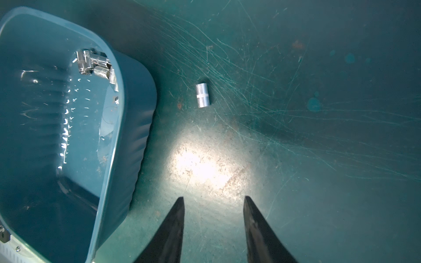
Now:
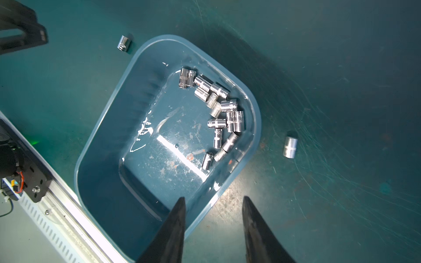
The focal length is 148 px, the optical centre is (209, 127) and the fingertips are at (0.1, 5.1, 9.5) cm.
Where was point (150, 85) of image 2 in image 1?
[51, 81]
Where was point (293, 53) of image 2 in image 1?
out of view
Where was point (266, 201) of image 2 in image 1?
[202, 165]
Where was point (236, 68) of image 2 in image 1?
[131, 32]
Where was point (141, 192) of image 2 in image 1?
[88, 198]
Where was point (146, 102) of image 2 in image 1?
[56, 101]
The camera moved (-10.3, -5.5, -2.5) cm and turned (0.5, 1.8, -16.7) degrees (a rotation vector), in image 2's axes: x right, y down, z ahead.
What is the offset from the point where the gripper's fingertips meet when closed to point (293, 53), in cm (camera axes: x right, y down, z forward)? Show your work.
Same point in image 1: out of view, so can't triangulate
Estimated depth ≈ 18.4 cm
Right of the camera ≈ 10.5 cm
Down from the camera ≈ -8.6 cm
From the fingertips = (right, down, depth) - fingertips = (10.5, -8.6, 18.4) - (0.1, 5.1, 9.5) = (10.4, -13.7, 8.9) cm
Would closing now pinch that exact spot? no
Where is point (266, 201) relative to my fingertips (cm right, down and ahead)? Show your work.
Same point in image 1: (202, 165)
Lens distortion: small
Without the rotation = (202, 165) rotated by (-0.5, -1.8, 16.7) degrees = (186, 162)
Shift in x = 186 - 266 = -80 px
Pixels from centre = 186 - 209 = -23 px
Depth = (focal length × move right - pixels from centre × move ahead) / shift = (148 × (-10.3) - (-23) × (-2.5)) / (-80) = (-1524.4 - 57.5) / (-80) = -1581.9 / (-80) = 19.8 cm
Right of the camera ≈ 7.7 cm
Down from the camera ≈ 9.3 cm
From the fingertips = (right, down, depth) - fingertips = (7.7, 9.3, 19.8) - (0.1, 5.1, 9.5) = (7.6, 4.2, 10.3) cm
Would closing now pinch that exact spot? no
